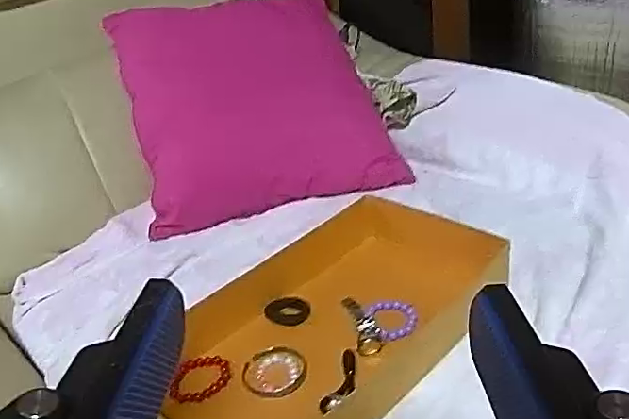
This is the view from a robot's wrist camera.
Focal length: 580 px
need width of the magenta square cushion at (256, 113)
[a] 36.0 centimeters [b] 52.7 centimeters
a
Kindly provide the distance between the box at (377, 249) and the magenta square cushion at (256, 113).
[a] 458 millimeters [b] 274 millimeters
b
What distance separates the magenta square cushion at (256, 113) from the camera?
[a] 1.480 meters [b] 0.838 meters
b
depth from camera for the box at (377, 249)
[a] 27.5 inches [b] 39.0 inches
a
